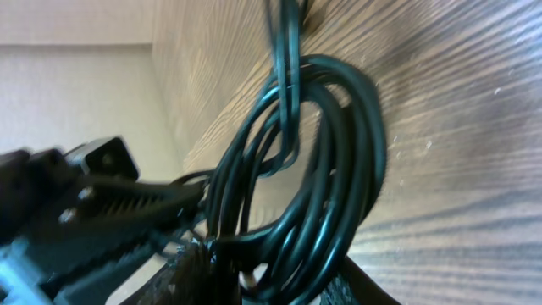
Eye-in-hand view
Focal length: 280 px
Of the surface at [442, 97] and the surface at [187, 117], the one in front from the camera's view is the surface at [442, 97].
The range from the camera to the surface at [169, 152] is eighty-eight centimetres.
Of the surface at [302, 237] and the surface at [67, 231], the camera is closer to the surface at [302, 237].
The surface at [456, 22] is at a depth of thirteen centimetres.
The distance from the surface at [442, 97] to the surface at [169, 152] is eighty-four centimetres.
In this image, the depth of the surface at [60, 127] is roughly seventy-seven centimetres.
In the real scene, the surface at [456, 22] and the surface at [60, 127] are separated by ninety-three centimetres, point to point.
